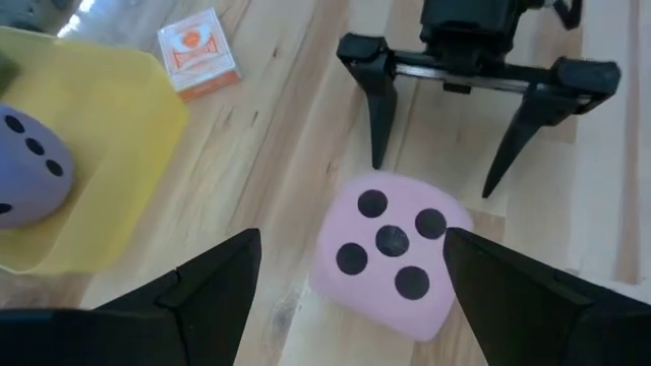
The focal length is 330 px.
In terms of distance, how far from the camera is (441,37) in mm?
221

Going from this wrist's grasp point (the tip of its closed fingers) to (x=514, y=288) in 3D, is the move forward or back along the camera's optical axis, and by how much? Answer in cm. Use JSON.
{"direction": "back", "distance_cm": 3.6}

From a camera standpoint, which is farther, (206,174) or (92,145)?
(92,145)

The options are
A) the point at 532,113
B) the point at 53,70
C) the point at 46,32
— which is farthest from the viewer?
the point at 46,32

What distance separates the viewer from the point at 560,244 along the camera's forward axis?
9.30 inches

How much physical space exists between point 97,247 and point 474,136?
31.5 cm

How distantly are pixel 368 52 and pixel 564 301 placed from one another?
0.704 ft

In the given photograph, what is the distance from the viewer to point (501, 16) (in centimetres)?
17.5

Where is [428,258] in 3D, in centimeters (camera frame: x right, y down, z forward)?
(5.2, 3.7, 17.0)

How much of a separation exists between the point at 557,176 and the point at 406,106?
0.132 metres

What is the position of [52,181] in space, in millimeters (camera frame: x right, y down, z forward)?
(-227, -4, 269)

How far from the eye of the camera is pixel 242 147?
0.988 feet

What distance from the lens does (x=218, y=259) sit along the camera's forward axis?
0.079 metres

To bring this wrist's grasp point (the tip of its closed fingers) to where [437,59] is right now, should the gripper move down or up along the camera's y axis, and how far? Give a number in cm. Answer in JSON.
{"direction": "up", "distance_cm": 11.0}

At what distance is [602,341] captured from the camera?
5.3 cm

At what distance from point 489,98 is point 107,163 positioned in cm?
31.2

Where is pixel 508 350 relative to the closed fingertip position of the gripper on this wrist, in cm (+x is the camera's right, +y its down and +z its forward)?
(3.2, 1.9, -3.3)

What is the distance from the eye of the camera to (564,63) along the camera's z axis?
197 millimetres

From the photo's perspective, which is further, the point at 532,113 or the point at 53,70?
the point at 53,70

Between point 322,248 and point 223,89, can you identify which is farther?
point 223,89

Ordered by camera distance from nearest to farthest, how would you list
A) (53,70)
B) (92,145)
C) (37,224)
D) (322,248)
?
(322,248) < (37,224) < (92,145) < (53,70)

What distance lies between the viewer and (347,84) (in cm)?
31.1

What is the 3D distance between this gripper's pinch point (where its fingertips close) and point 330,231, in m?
0.074

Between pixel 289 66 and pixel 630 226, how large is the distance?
12.20 inches

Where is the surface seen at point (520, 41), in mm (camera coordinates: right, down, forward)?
(179, -135, 303)

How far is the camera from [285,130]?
11.87 inches

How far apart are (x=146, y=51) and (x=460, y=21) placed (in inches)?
13.12
